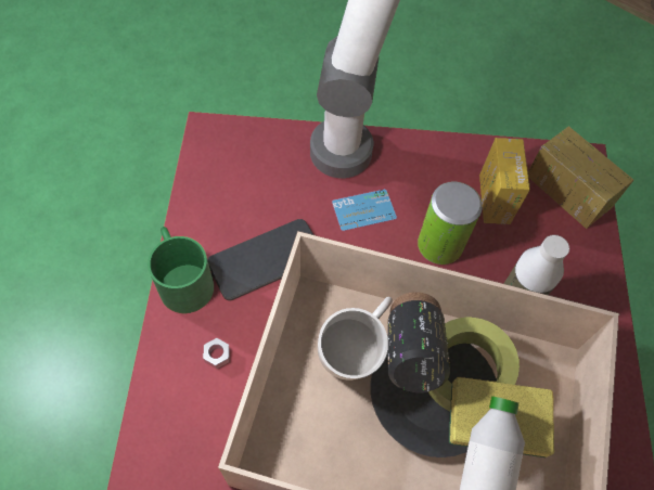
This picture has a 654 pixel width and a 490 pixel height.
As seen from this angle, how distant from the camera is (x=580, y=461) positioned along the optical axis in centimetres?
79.3

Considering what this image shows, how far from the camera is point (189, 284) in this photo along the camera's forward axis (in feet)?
2.78

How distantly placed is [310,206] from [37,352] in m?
0.92

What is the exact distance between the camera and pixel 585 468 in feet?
2.54

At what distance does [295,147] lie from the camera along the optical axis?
41.61 inches

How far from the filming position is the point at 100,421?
58.77 inches

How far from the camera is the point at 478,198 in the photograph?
87.9cm

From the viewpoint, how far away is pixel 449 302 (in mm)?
895

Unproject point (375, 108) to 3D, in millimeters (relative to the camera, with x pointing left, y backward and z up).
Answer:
(-141, -1951, 395)

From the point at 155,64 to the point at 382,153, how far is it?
1185 millimetres

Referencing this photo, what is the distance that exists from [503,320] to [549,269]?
119 mm

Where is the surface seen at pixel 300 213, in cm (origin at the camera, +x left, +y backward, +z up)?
(3.9, -100.0, 4.8)

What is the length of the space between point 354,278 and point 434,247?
121 millimetres

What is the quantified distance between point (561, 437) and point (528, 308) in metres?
0.17

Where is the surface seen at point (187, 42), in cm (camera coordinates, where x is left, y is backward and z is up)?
(42.8, -204.6, 61.9)

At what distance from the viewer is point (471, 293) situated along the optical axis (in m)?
0.85

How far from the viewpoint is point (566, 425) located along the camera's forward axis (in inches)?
33.93

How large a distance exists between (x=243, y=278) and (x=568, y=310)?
428mm
